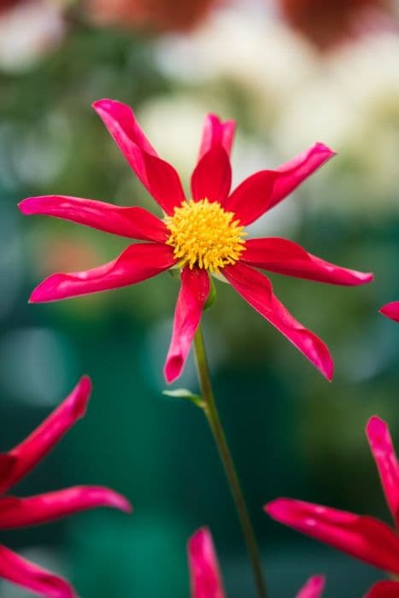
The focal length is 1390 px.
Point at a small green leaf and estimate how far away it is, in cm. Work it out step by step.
Position in the image: (184, 395)
Endpoints: (162, 390), (204, 403)
Apparent size = sqrt((204 - 162)**2 + (403 - 390)**2) = 44 px
Actual size ~ 1.4 cm
Distance from the camera = focal length * actual size / apparent size = 1390 * 1.4 / 44 = 44.2 cm
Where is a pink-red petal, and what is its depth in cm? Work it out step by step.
Position in the image: (98, 215)
Endpoints: (23, 200), (167, 231)
Apparent size = sqrt((167 - 23)**2 + (231 - 200)**2) = 147 px
Actual size ~ 4.4 cm
Distance from the camera = focal length * actual size / apparent size = 1390 * 4.4 / 147 = 41.6 cm
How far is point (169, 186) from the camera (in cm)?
43.9
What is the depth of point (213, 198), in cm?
45.2
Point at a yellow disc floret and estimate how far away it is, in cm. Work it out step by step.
Position in the image: (205, 235)
Endpoints: (167, 216), (240, 254)
Apparent size = sqrt((240 - 167)**2 + (254 - 216)**2) = 82 px
Actual size ~ 2.7 cm
Distance from the camera = focal length * actual size / apparent size = 1390 * 2.7 / 82 = 45.8 cm
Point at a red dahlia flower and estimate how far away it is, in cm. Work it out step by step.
Position in the image: (196, 233)
Endpoints: (30, 197), (366, 282)
Apparent size = sqrt((366 - 30)**2 + (282 - 197)**2) = 347 px
Actual size ~ 10.9 cm
Distance from the camera = focal length * actual size / apparent size = 1390 * 10.9 / 347 = 43.7 cm
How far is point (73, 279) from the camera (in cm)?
40.2
